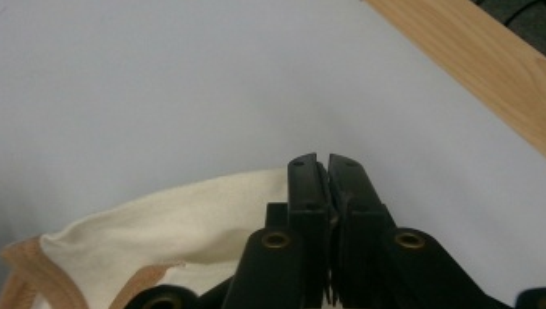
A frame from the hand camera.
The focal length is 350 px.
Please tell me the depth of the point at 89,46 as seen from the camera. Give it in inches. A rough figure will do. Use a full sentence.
Looking through the camera, the point at 89,46 is about 10 inches away.
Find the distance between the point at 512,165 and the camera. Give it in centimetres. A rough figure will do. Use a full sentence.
From the viewpoint of this photo, the point at 512,165 is 21 centimetres away.
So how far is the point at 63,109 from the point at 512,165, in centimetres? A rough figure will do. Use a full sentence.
The distance of the point at 63,109 from the point at 512,165 is about 29 centimetres.
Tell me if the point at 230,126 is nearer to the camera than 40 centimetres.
yep
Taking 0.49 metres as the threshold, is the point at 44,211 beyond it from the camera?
nope
